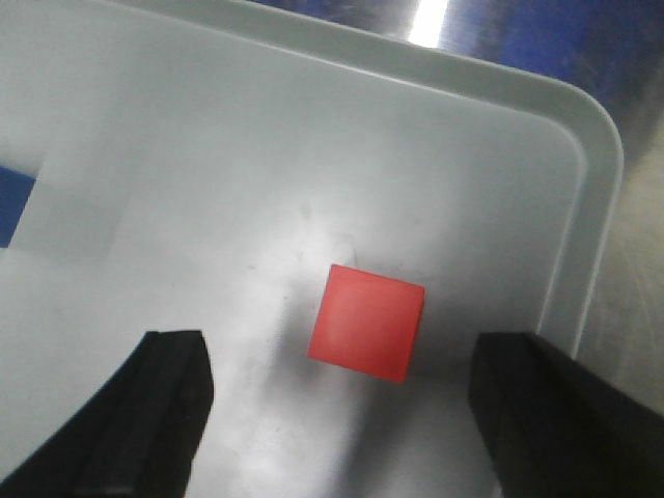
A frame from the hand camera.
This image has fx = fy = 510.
What's the grasp width for the red block at (x=365, y=331)?
[A] 2 cm
[B] 3 cm
[C] 1 cm
[D] 7 cm
B

